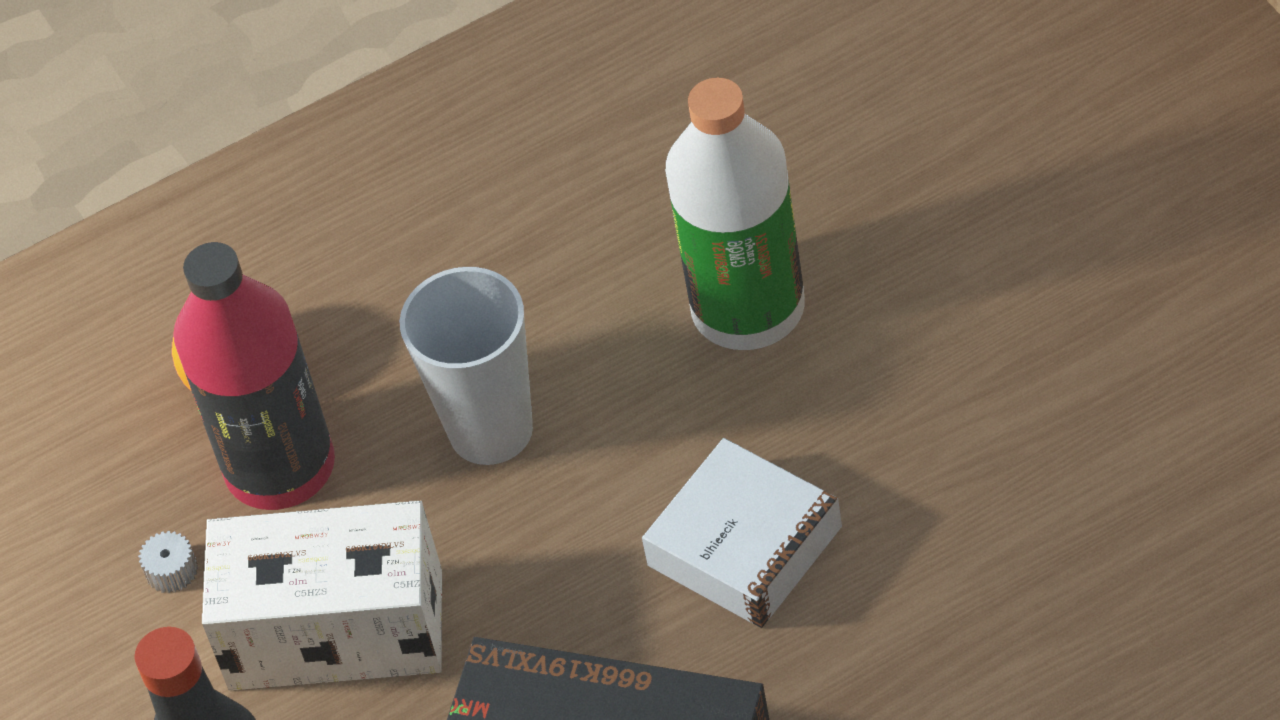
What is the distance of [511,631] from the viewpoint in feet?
6.996

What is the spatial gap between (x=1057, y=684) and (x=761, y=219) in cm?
30.6

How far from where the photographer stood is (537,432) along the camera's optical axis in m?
2.210

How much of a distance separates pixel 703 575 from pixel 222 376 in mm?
286

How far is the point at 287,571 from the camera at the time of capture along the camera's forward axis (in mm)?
2086

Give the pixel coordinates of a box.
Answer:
(742, 532)

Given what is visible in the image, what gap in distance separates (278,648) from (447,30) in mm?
1205

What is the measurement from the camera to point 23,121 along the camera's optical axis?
126.58 inches

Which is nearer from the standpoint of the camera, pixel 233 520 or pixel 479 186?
pixel 233 520

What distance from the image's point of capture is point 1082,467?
215.2 centimetres

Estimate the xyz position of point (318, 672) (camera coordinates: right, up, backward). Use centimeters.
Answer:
(-17.8, -17.3, -211.7)

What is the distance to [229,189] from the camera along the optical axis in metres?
2.343

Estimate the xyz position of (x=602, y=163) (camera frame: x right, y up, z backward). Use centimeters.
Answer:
(-2.3, 11.9, -232.1)

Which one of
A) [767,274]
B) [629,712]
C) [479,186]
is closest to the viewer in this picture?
[629,712]

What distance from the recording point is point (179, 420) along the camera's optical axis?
2.245 m

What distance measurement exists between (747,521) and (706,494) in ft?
0.099

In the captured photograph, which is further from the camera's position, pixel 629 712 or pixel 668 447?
pixel 668 447

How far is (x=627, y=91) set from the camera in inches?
92.59
